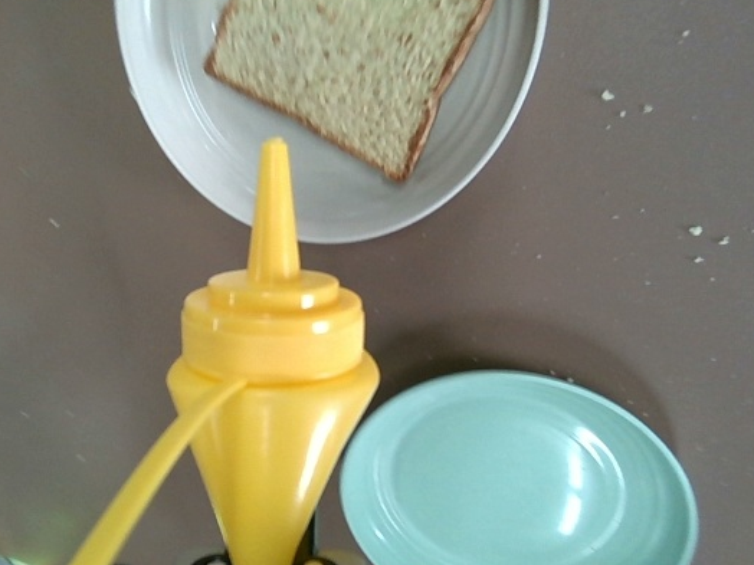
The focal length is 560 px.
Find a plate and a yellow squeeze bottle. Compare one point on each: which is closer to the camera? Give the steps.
Plate: at (210, 130), depth ≈ 29.5 cm
Yellow squeeze bottle: at (278, 327), depth ≈ 10.7 cm
Comparison: 10.7 < 29.5
Answer: yellow squeeze bottle
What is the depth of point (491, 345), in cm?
31.0
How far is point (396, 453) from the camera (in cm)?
35.6
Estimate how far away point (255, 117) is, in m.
0.29
